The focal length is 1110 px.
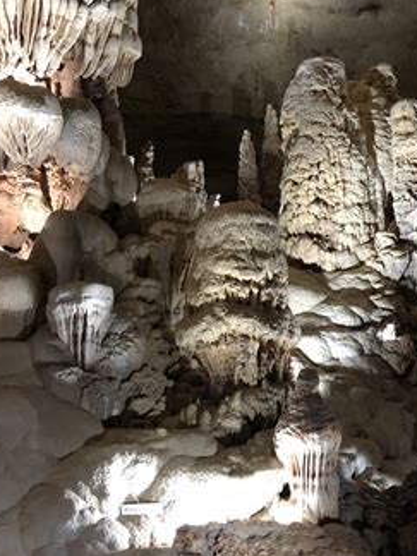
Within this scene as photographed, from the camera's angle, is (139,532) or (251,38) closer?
(139,532)

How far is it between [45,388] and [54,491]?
1.16 meters

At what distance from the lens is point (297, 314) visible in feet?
35.4

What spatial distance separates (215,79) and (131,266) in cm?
834

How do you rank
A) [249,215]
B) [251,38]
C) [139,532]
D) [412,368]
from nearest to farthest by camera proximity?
[139,532], [249,215], [412,368], [251,38]

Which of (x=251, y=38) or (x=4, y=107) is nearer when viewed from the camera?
(x=4, y=107)

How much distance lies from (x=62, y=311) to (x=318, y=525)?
259 cm

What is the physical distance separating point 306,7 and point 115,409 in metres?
9.93

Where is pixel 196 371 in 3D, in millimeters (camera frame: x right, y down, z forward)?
(-98, 766, 9087)

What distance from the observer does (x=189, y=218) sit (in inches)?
415

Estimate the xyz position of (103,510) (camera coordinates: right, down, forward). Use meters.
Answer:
(-0.72, 1.60, 7.64)

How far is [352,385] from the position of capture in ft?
33.3

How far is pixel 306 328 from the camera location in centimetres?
1058

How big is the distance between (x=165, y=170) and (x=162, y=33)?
2.17 m

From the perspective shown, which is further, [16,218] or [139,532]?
[16,218]

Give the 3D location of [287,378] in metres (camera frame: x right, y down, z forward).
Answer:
(0.65, 0.82, 9.06)

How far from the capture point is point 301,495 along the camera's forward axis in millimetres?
8206

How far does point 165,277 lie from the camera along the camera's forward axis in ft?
32.2

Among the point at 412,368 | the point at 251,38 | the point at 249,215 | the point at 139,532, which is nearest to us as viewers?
the point at 139,532

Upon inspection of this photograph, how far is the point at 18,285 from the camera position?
9.13 meters

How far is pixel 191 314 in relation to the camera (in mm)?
9106

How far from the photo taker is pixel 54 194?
10605 millimetres

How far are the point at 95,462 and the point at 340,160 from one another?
5189 mm
